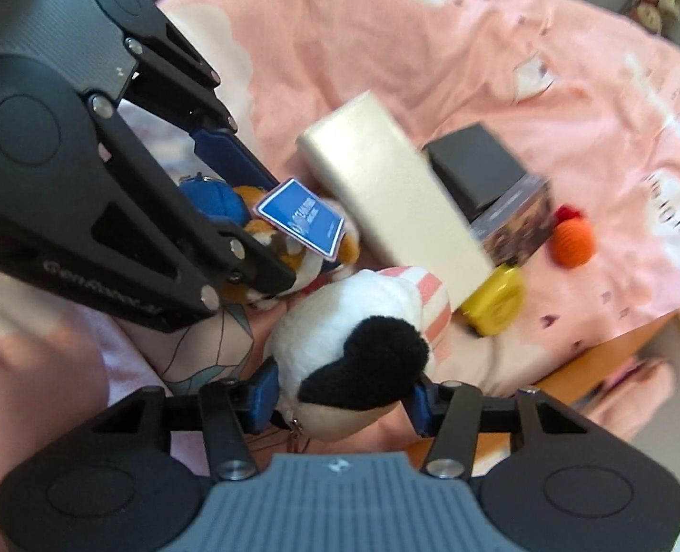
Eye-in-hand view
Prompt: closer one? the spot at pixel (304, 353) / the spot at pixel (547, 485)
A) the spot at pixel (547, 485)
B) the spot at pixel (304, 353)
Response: A

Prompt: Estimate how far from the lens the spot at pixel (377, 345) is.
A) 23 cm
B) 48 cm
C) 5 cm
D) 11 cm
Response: D

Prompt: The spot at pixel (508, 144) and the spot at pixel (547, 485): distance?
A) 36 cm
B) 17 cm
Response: A

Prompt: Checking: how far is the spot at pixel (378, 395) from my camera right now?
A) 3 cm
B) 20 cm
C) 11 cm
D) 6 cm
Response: C

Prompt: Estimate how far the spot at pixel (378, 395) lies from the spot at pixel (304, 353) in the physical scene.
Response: 3 cm.

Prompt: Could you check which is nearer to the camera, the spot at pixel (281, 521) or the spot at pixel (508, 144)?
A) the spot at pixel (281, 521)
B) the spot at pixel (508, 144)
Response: A

